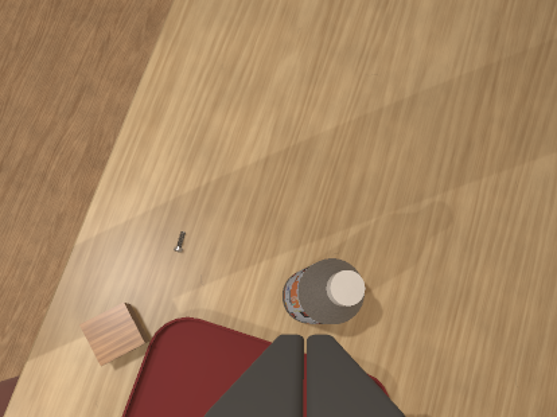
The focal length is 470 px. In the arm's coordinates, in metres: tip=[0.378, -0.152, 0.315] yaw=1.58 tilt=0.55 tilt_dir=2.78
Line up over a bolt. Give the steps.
Bolt: at (179, 242)
Spot straight below the gripper: (227, 326)
Error right in the picture ≈ -0.054 m
Error up in the picture ≈ 0.089 m
Picture right, in the arm's axes = (cos(yaw), sin(yaw)) = (cos(1.58), sin(1.58)) = (-0.009, 1.000)
Picture up, in the arm's axes = (-sin(yaw), cos(yaw)) = (-1.000, -0.009)
Move = error right · picture right + error up · picture up = -0.054 · (-0.009, 1.000) + 0.089 · (-1.000, -0.009) = (-0.089, -0.055) m
Goal = tip + move = (0.378, -0.152) + (-0.089, -0.055) = (0.289, -0.207) m
Length of the move = √((-0.089)² + (-0.055)²) = 0.105 m
Already lined up (within 0.02 m)? 0.105 ≥ 0.02, so no
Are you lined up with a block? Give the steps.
Block: at (115, 332)
Spot straight below the gripper: (227, 326)
Error right in the picture ≈ -0.108 m
Error up in the picture ≈ -0.006 m
Picture right, in the arm's axes = (cos(yaw), sin(yaw)) = (cos(1.58), sin(1.58)) = (-0.009, 1.000)
Picture up, in the arm's axes = (-sin(yaw), cos(yaw)) = (-1.000, -0.009)
Move = error right · picture right + error up · picture up = -0.108 · (-0.009, 1.000) + (-0.006) · (-1.000, -0.009) = (0.007, -0.108) m
Goal = tip + move = (0.378, -0.152) + (0.007, -0.108) = (0.385, -0.260) m
Length of the move = √(0.007² + (-0.108)²) = 0.108 m
Lined up (within 0.02 m)? 0.108 ≥ 0.02, so no
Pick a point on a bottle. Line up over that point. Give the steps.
Bottle: at (324, 292)
Spot straight below the gripper: (227, 326)
Error right in the picture ≈ 0.076 m
Error up in the picture ≈ 0.030 m
Picture right, in the arm's axes = (cos(yaw), sin(yaw)) = (cos(1.58), sin(1.58)) = (-0.009, 1.000)
Picture up, in the arm's axes = (-sin(yaw), cos(yaw)) = (-1.000, -0.009)
Move = error right · picture right + error up · picture up = 0.076 · (-0.009, 1.000) + 0.030 · (-1.000, -0.009) = (-0.031, 0.076) m
Goal = tip + move = (0.378, -0.152) + (-0.031, 0.076) = (0.347, -0.076) m
Length of the move = √((-0.031)² + 0.076²) = 0.082 m
Already lined up (within 0.02 m)? 0.082 ≥ 0.02, so no
